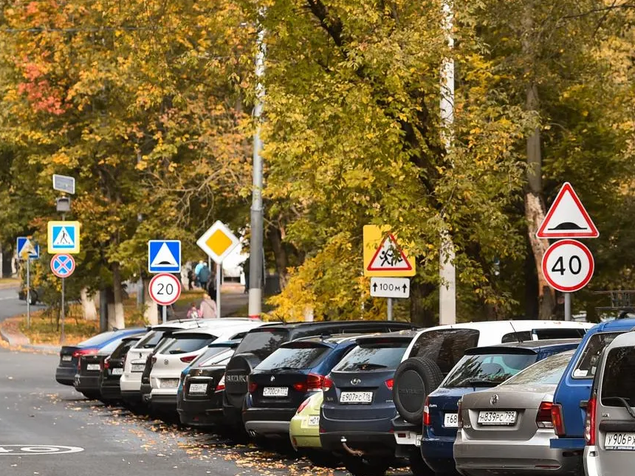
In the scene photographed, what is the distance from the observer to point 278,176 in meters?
28.8

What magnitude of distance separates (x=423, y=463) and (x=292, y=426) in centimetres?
330

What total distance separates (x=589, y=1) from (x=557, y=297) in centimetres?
737

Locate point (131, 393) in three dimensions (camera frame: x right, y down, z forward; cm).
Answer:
(-334, 282, 3240)

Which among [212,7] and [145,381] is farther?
[212,7]

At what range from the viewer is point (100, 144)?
56092mm

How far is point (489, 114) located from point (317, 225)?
14.6ft

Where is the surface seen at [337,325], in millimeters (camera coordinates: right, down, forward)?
(288, 1238, 25240)

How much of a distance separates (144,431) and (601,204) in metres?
18.8

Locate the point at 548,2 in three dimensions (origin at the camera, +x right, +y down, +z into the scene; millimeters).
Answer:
(4635, -4746, 35501)

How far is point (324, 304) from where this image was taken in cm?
3385

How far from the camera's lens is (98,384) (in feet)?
116

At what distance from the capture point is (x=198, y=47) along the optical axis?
1705 inches

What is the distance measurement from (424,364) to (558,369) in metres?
2.66

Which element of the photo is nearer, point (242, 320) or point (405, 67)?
point (405, 67)

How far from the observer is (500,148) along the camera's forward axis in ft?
91.5

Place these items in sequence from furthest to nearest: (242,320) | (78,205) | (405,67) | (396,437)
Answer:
(78,205) → (242,320) → (405,67) → (396,437)

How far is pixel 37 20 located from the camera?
5428 centimetres

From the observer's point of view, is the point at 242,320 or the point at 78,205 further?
the point at 78,205

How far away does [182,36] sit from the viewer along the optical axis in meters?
44.0

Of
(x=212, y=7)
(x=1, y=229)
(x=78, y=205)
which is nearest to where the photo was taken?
(x=212, y=7)

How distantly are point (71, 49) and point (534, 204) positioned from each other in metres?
21.0

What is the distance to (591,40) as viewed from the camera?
1442 inches
